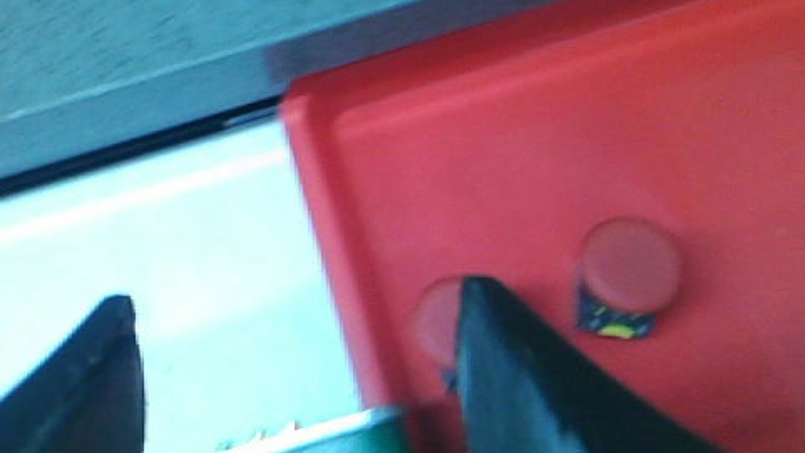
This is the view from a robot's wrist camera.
My fingers vs the red tray located at [594, 161]: how far apart, left to right?

right by 14.7 cm

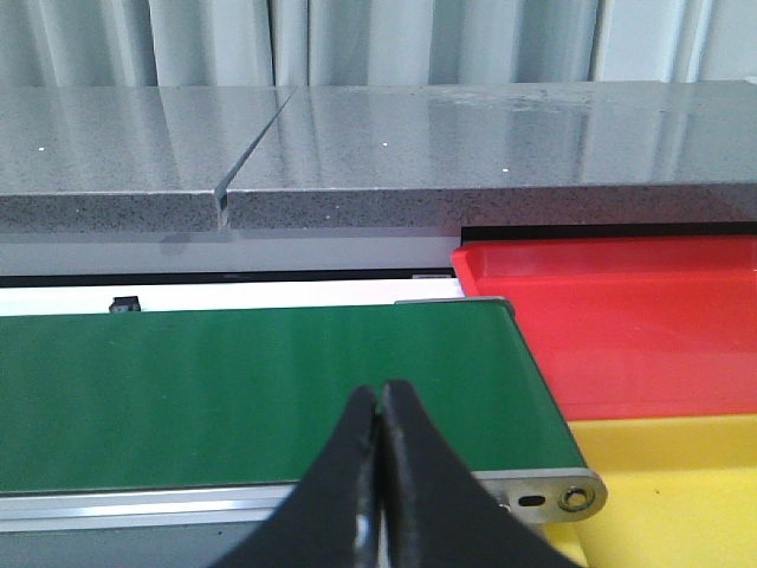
My fingers vs the red tray located at [627, 321]: how far apart, left to right?

right by 20.6 cm

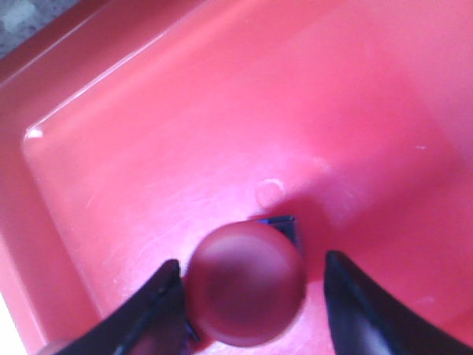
My fingers vs the red button: how far apart, left to right?

left by 0.3 cm

